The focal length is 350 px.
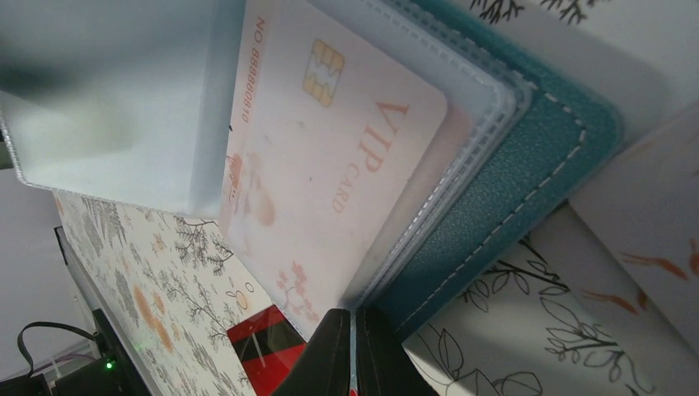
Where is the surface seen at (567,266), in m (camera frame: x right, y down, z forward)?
(0.037, 0.011, 0.060)

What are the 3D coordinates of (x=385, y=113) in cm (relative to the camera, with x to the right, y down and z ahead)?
(0.6, -1.6, 6.6)

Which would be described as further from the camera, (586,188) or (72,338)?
(72,338)

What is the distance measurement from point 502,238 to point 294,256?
0.186 ft

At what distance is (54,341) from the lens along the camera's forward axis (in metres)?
0.683

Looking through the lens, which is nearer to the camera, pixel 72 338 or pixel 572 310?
pixel 572 310

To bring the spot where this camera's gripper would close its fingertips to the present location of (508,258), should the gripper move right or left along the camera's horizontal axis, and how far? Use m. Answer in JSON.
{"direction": "right", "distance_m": 0.028}

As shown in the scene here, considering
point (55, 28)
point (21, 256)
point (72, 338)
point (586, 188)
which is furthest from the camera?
point (72, 338)

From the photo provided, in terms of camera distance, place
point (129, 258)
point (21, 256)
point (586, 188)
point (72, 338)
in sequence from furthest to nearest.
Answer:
point (72, 338) → point (21, 256) → point (129, 258) → point (586, 188)

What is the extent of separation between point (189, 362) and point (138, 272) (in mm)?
85

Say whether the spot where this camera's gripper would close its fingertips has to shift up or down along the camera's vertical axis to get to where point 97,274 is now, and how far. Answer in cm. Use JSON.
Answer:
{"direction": "down", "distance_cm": 5.7}

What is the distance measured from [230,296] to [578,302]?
14.5cm

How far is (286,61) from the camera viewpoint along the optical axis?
0.253 feet

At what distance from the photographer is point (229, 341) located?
18.3 cm

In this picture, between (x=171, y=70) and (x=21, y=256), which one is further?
(x=21, y=256)

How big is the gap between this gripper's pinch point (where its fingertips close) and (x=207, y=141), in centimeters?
7.1

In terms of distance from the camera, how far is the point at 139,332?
35.1cm

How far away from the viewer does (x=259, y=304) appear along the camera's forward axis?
147 millimetres

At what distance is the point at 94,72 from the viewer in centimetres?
9.0

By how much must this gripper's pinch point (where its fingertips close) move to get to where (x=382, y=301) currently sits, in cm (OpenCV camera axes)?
(0.6, -0.9, -0.9)

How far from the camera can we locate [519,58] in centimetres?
5.4

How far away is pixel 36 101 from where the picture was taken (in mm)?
93

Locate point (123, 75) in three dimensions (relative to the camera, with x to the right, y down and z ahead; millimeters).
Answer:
(-60, -33, 92)

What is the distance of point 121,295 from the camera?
365 mm

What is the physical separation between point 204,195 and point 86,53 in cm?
5.2

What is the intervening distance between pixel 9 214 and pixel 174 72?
665 mm

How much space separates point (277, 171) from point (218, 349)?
0.151 metres
